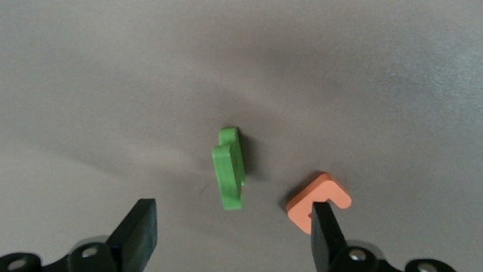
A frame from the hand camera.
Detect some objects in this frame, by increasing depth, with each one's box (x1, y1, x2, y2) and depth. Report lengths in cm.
- green foam piece: [213, 128, 245, 210]; 15.8 cm
- orange foam piece: [287, 173, 352, 235]; 18.4 cm

